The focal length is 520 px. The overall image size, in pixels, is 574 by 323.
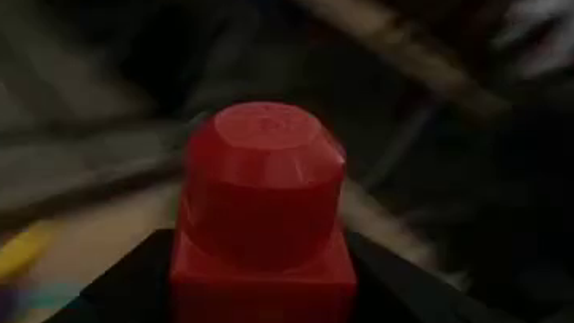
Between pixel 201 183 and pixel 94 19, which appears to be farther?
pixel 94 19

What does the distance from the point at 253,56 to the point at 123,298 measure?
3574 mm

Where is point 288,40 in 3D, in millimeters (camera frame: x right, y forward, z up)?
(-1, 3639, 841)

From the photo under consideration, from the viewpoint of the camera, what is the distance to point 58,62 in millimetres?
2432

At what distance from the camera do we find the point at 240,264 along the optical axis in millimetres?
82

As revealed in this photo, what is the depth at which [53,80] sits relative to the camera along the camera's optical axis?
2270 millimetres

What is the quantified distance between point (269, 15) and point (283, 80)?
0.441 metres

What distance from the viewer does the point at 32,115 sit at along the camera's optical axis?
78.35 inches

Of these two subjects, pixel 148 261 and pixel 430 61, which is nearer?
pixel 148 261

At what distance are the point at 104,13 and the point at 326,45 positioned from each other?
150.7cm

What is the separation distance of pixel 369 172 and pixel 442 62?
68.8cm

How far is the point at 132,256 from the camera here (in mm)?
86

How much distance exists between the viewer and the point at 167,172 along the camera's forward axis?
618 mm

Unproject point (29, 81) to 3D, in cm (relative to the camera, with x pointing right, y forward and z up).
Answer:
(-115.4, 217.1, 35.9)

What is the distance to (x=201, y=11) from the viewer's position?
237.9cm

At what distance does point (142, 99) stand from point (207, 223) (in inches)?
101.01

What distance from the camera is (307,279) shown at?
0.273 ft

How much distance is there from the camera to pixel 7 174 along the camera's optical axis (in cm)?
165.4

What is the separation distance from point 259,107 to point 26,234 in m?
0.411

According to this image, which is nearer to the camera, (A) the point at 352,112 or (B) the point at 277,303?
(B) the point at 277,303

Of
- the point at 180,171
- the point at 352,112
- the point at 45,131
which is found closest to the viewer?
the point at 180,171

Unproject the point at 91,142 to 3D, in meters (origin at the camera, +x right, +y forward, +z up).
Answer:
(-0.803, 2.026, 0.079)

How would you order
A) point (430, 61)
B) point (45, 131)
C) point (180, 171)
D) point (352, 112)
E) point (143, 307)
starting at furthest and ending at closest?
point (352, 112) > point (430, 61) > point (45, 131) > point (180, 171) > point (143, 307)
